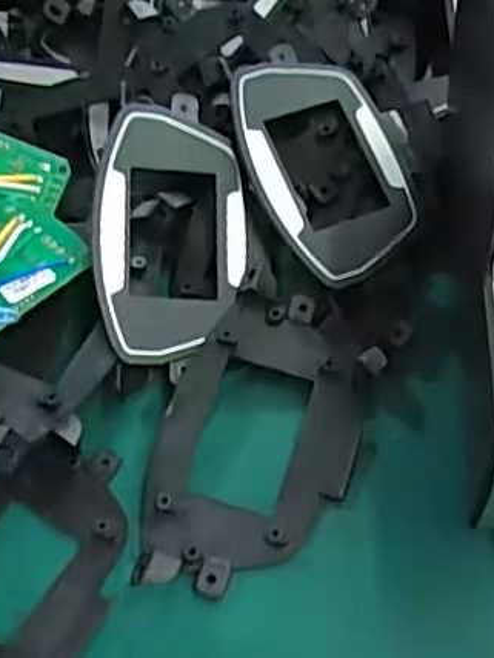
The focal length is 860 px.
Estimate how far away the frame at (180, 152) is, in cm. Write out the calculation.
Opposite edges: (155, 105), (155, 365)
Physical size ≈ 10.3 cm
Size in pixels = 365 - 105 = 260 px
Depth = focal length * physical size / size in pixels = 860 * 10.3 / 260 = 34.1 cm
